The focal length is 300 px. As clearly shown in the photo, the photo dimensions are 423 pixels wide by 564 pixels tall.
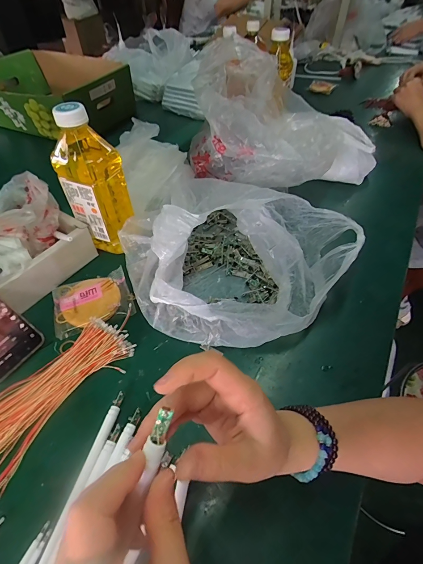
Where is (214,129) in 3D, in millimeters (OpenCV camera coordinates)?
(6, -281, 560)

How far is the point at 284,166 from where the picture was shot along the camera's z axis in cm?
54.5

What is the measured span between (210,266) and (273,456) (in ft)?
1.097

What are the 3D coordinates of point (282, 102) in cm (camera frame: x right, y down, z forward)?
(15.3, -38.8, 65.6)

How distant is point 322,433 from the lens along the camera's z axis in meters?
0.236

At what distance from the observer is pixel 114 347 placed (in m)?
0.394

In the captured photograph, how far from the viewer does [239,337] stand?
39.7 centimetres

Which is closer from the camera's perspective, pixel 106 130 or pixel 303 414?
pixel 303 414

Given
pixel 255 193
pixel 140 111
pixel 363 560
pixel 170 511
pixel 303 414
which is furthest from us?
pixel 140 111

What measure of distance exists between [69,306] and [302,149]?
472 mm

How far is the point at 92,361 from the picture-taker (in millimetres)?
382

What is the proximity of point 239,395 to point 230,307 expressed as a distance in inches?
7.95

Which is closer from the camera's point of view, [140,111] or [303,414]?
[303,414]

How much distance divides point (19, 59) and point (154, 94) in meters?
0.436

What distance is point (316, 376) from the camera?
377mm

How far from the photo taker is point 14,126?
2.846 ft

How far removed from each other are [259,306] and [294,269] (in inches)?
3.48

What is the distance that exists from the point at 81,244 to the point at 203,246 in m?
0.202

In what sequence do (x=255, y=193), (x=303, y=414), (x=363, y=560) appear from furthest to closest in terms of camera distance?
(x=363, y=560) → (x=255, y=193) → (x=303, y=414)

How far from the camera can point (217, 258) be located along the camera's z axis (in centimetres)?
50.9

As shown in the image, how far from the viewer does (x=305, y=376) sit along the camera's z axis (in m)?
0.375

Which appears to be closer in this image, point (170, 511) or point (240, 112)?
point (170, 511)

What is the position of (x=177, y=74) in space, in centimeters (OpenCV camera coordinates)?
(-10.6, -65.3, 95.5)
